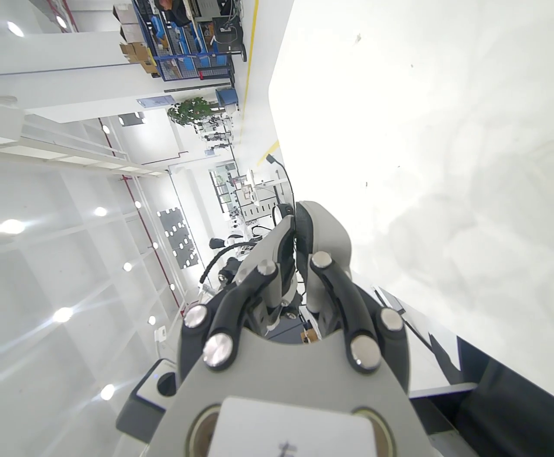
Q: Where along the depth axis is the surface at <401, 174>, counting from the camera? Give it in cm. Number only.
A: 26.0
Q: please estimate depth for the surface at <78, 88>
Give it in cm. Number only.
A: 361.0
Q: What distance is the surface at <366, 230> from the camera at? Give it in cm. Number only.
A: 37.3
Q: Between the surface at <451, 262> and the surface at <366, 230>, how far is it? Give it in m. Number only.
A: 0.153
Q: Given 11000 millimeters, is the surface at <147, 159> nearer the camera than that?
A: Yes
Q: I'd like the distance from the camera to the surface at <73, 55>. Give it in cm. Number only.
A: 351.3
